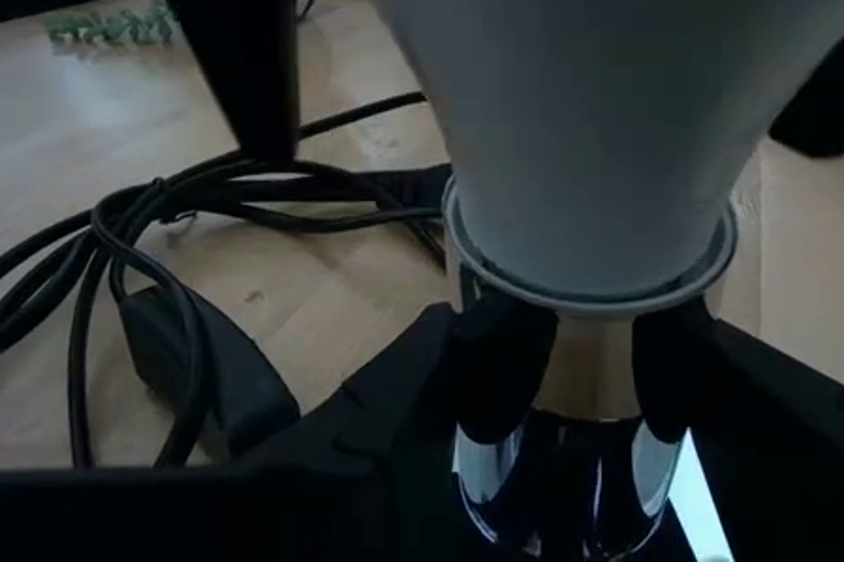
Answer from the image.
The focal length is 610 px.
How long is a straight line from the fingertips to the bulb at (606, 74)? (in centimetres) Answer: 7
how far the chrome socket stem at (557, 431) from gripper fingers
(in centimetres) Answer: 2
